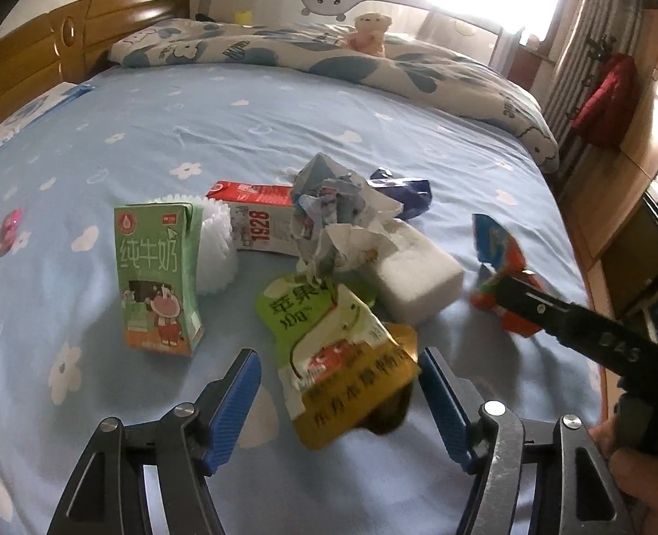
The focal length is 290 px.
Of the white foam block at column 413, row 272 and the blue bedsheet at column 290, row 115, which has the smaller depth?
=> The white foam block is closer.
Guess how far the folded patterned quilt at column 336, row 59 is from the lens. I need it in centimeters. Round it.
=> 67 cm.
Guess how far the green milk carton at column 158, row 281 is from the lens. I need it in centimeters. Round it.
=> Maybe 13 cm.
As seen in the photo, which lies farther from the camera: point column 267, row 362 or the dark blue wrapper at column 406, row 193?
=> The dark blue wrapper at column 406, row 193 is deeper.
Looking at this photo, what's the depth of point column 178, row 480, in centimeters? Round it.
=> Depth: 4 cm.
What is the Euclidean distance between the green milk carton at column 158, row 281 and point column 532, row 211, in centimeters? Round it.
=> Looks like 41 cm.
